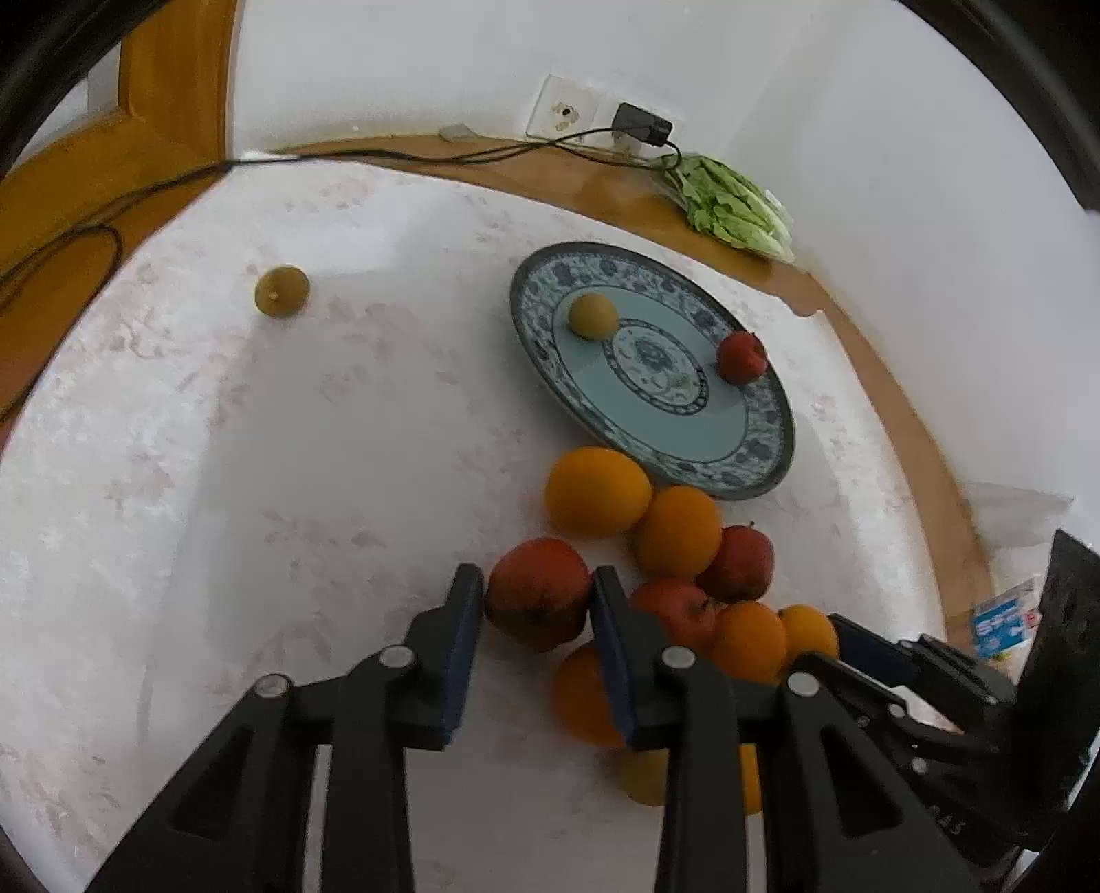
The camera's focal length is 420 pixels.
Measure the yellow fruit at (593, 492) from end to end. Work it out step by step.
True span ≈ 3.8 cm
Endpoints: (544, 492), (652, 492)
Span in pixels = 652 − 544 = 108 px
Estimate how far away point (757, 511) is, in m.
0.19
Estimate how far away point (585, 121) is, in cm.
38.9
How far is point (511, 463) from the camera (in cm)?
15.8
